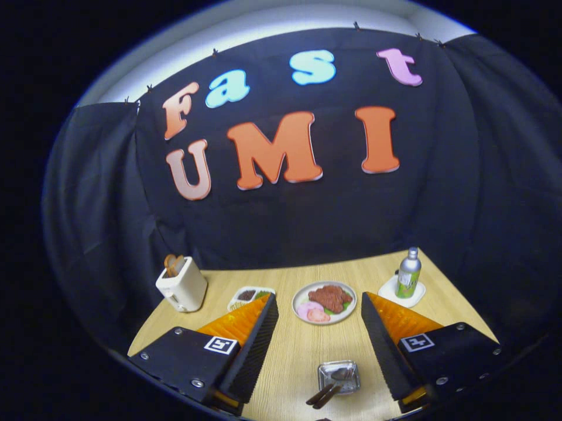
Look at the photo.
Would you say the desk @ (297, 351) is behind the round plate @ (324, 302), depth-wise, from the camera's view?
No.

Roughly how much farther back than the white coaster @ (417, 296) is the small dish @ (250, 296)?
22.7 cm.

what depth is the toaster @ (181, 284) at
57.9 cm.

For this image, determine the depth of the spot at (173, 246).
110.5 cm.

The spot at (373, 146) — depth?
63.8 cm.

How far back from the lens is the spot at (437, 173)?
58.7 cm.

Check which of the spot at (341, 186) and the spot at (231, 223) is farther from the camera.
The spot at (231, 223).

